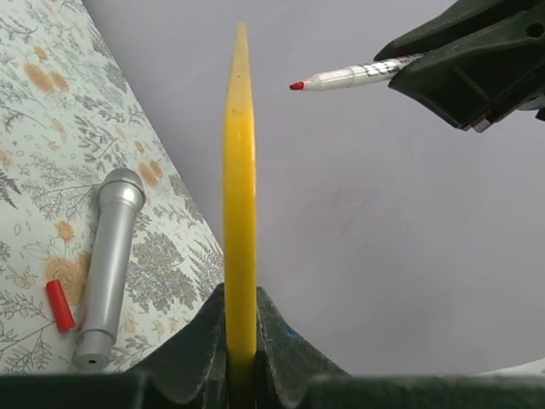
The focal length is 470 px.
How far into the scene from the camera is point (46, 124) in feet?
1.587

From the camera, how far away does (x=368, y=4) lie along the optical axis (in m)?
0.728

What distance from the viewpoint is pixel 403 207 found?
72.6cm

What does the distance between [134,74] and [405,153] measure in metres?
0.474

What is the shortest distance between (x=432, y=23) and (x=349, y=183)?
49.0 cm

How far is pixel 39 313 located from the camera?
1.100 ft

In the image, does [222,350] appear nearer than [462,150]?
Yes

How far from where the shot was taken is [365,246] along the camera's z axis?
2.428ft

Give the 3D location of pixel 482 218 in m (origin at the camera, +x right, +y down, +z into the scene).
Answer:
(0.310, 0.021, 0.702)

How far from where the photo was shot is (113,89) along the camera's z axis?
2.282 feet

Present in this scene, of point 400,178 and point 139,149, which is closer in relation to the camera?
point 139,149

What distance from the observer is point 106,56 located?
0.741m

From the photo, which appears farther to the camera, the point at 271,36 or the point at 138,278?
the point at 271,36

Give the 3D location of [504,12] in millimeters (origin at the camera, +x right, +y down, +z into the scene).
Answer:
(129, -107, 273)

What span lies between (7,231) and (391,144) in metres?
0.551

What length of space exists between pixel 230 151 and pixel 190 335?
0.128 ft

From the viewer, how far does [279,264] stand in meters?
0.768

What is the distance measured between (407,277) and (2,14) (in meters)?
0.644

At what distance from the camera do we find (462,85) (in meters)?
0.275

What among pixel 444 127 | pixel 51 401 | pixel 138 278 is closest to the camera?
pixel 51 401

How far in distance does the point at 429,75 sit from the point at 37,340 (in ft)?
1.009

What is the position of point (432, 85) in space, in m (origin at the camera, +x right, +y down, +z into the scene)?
(0.086, -0.064, 0.261)

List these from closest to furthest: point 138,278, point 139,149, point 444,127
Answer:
point 138,278 < point 139,149 < point 444,127
